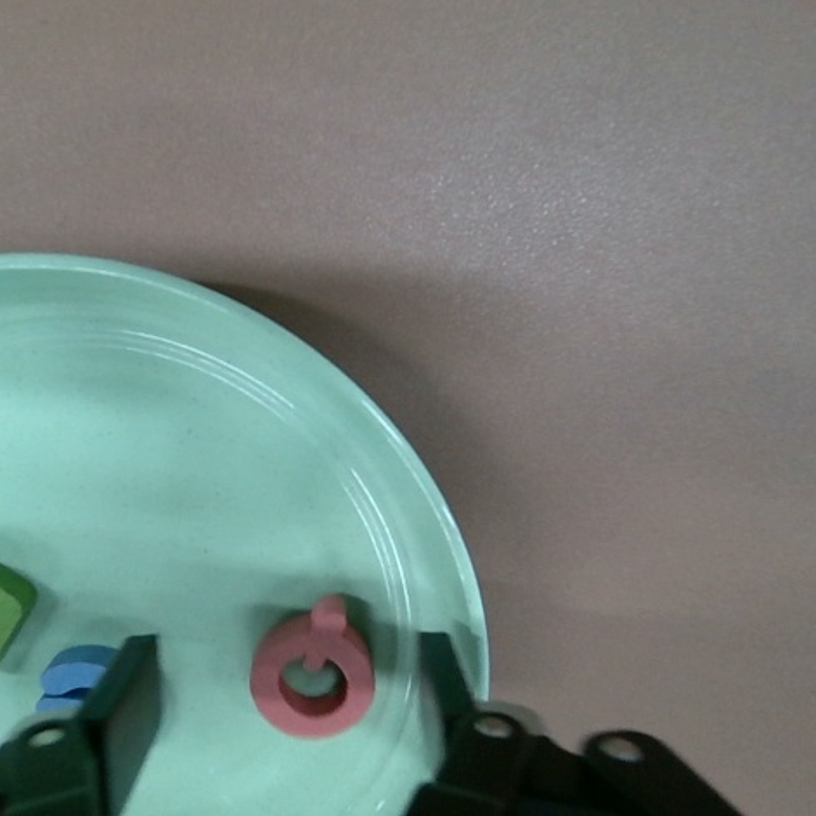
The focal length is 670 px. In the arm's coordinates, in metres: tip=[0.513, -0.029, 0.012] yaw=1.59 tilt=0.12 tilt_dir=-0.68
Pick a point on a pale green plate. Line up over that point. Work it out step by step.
Pale green plate: pixel (97, 425)
Where the gripper would land: (291, 643)
Error right in the picture ≈ -0.049 m
Error up in the picture ≈ 0.056 m
Picture right, in the arm's axes = (cos(yaw), sin(yaw)) = (cos(1.59), sin(1.59)) = (-0.019, 1.000)
Picture up, in the arm's axes = (-sin(yaw), cos(yaw)) = (-1.000, -0.019)
Move = error right × picture right + error up × picture up = -0.049 × (-0.019, 1.000) + 0.056 × (-1.000, -0.019) = (-0.055, -0.050) m
New position = tip + move = (0.513, -0.029) + (-0.055, -0.050) = (0.458, -0.079) m
Distance to move = √((-0.055)² + (-0.050)²) = 0.074 m
Already lined up (within 0.02 m)? 0.074 ≥ 0.02, so no
